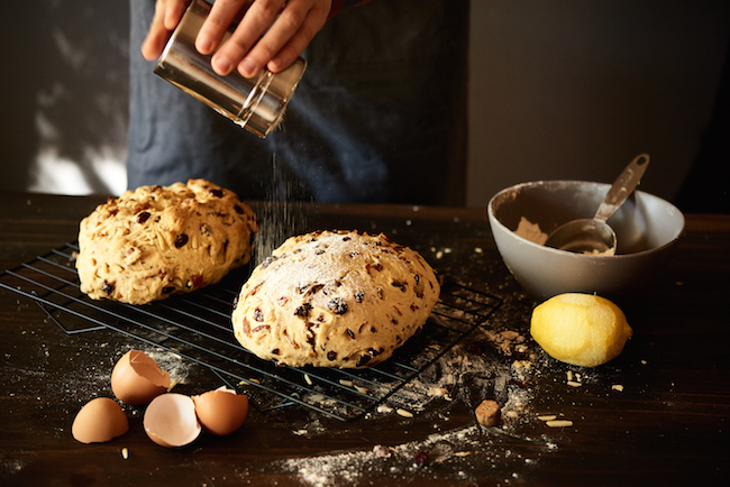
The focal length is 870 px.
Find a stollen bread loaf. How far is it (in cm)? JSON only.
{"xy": [334, 301], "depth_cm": 71.8}
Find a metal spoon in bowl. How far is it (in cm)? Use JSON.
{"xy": [598, 224], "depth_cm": 86.3}
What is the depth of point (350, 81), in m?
1.08
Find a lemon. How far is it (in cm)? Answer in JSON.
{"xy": [580, 329], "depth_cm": 73.0}
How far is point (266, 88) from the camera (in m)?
0.75
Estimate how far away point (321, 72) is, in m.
1.07
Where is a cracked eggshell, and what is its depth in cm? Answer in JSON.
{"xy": [138, 378], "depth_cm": 68.2}
